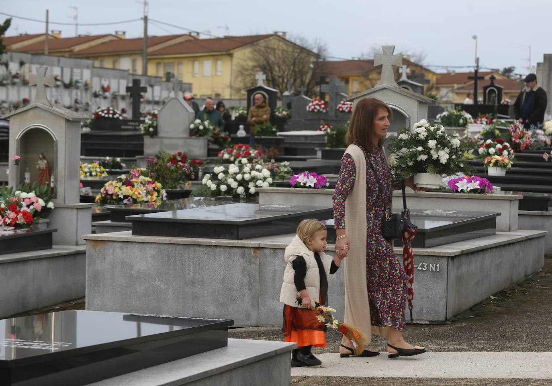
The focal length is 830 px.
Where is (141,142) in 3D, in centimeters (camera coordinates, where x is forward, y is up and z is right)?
(2605, 157, -420)

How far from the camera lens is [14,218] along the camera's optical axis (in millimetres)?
10180

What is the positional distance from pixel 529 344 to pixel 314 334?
1.89 meters

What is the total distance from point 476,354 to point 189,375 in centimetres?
275

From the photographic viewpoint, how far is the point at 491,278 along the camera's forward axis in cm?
888

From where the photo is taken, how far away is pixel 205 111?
892 inches

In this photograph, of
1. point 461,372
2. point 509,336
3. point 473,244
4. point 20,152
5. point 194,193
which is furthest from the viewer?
point 194,193

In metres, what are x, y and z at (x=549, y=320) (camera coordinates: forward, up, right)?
(7.62, -1.17, 2.51)

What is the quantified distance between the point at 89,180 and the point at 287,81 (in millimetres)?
57354

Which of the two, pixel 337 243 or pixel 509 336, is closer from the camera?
pixel 337 243

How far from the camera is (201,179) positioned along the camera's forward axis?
15.7 m

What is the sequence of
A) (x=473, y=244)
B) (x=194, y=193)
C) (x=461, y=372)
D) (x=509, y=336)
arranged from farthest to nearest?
(x=194, y=193), (x=473, y=244), (x=509, y=336), (x=461, y=372)

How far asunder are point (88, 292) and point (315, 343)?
381 cm

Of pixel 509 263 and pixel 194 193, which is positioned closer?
pixel 509 263

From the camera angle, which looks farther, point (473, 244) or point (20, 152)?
point (20, 152)

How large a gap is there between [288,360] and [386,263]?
1296 mm

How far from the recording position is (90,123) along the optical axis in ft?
105

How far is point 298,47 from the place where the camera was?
76.2 meters

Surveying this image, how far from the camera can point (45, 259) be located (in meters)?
9.90

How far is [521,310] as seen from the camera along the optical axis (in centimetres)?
822

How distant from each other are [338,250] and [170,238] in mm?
3173

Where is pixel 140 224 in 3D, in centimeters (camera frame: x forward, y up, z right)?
(874, -34, -143)

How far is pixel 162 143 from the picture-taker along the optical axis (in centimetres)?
2214
